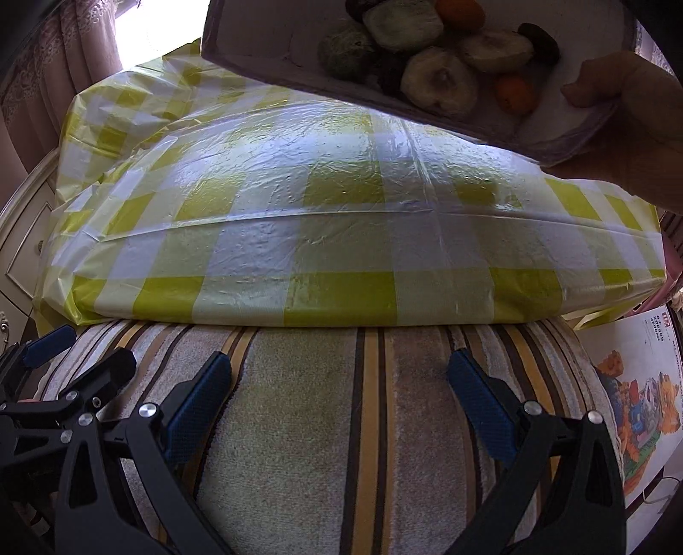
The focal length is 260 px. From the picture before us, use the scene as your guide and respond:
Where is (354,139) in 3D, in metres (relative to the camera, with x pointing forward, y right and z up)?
(0.224, 0.013, 0.134)

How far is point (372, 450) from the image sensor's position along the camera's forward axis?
8.3 centimetres

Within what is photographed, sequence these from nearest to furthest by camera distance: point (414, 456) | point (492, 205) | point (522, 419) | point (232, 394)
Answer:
point (522, 419) < point (414, 456) < point (232, 394) < point (492, 205)

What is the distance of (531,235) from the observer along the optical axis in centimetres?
14.8

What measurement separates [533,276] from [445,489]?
0.422 feet

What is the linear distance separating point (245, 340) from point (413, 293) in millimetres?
89

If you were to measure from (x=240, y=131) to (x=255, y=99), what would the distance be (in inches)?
6.05

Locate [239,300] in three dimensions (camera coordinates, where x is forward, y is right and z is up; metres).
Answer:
(0.137, -0.056, -0.010)

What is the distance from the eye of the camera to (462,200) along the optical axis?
6.62 inches

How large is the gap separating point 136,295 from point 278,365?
0.405 feet

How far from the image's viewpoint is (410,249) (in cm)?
14.7

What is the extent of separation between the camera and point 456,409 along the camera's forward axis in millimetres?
92

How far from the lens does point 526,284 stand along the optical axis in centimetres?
12.8

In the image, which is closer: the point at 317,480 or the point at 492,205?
the point at 317,480

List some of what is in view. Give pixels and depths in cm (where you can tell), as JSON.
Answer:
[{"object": "tilted white tray", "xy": [265, 38]}, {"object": "printed carton", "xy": [640, 384]}, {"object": "striped towel", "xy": [333, 427], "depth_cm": 9.1}, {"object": "yellow-and-white checked plastic cloth", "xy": [324, 222], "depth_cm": 16.4}]

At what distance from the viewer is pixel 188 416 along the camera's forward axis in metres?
0.07

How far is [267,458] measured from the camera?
0.267ft

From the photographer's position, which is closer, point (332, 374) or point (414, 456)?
point (414, 456)
